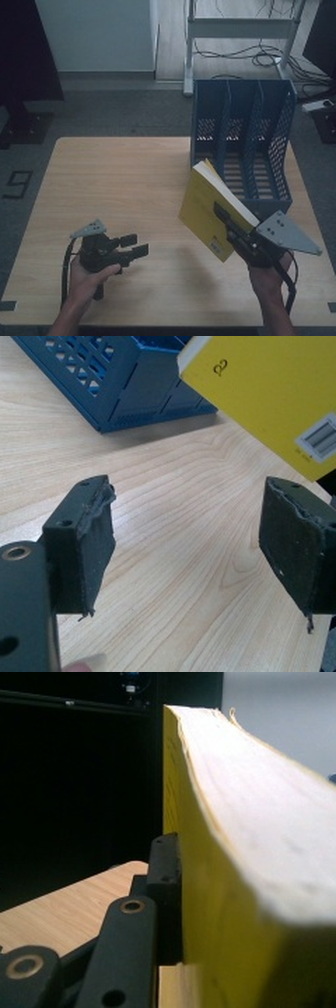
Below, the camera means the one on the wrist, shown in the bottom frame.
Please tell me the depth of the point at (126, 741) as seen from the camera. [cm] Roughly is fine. 165
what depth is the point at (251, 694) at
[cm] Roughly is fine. 182
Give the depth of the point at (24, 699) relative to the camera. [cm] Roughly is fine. 109
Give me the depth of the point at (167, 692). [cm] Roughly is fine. 161
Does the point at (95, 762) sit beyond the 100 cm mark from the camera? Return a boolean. True
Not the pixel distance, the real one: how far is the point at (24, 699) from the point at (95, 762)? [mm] 464
